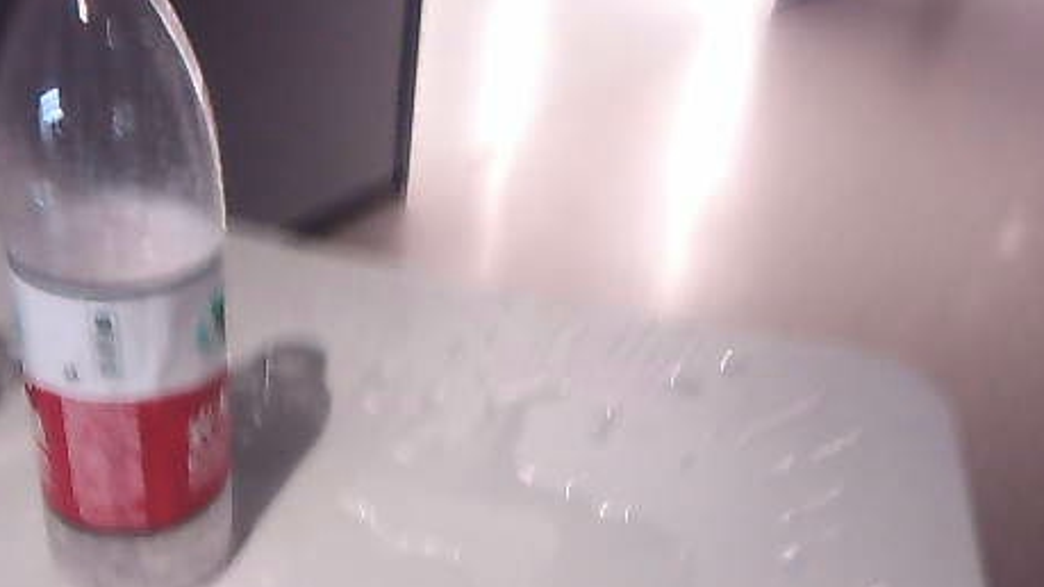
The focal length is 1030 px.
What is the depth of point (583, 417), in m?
0.50
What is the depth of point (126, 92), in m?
0.27
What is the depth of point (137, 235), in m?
0.29
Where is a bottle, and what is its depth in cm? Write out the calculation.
Pixel: (119, 324)
Edges: (3, 240), (223, 219)
Size in pixels = √((223 - 3)² + (240 - 219)²) = 221 px
Actual size ≈ 6.1 cm
Depth = focal length × actual size / size in pixels = 1030 × 6.1 / 221 = 28.4 cm
